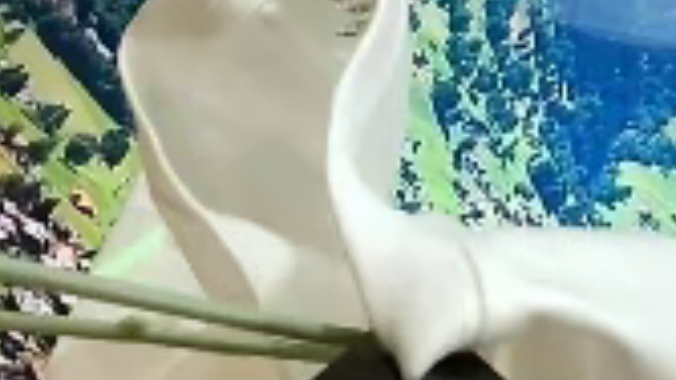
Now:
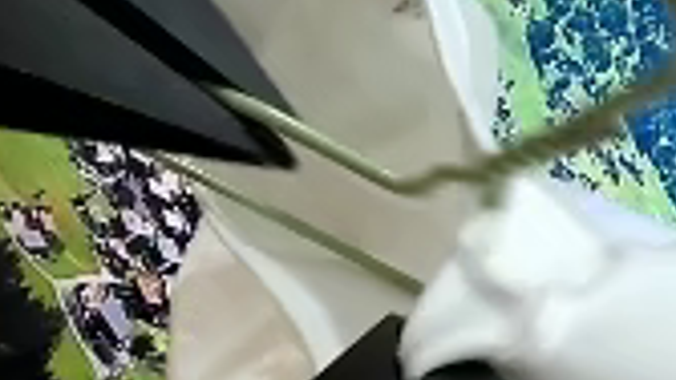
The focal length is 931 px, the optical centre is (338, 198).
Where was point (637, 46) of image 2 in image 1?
[541, 106]
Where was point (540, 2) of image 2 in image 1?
[443, 62]
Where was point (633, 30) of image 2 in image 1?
[537, 90]
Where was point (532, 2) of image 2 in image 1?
[435, 62]
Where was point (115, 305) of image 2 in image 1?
out of view
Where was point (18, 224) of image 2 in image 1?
out of view
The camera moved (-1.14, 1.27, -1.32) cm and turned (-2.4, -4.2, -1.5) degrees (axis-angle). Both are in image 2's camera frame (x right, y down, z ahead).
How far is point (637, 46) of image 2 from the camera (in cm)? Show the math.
Same point in image 1: (541, 106)
Lens distortion: small
Without the rotation = (541, 106) rotated by (2.4, 4.2, 1.5) degrees = (618, 71)
Shift in y = 71 - 46 = 25 px
Pixels from centre = 71 - 198 = -127 px
Depth = (focal length × move down - pixels from centre × move ahead) / shift = (931 × 1.27 - (-127) × (-1.32)) / 25 = (1182.37 - 167.64) / 25 = 1014.73 / 25 = 40.6 cm
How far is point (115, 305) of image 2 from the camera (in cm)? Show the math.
Same point in image 1: out of view, so can't triangulate
Depth by eye ≈ 41.6 cm
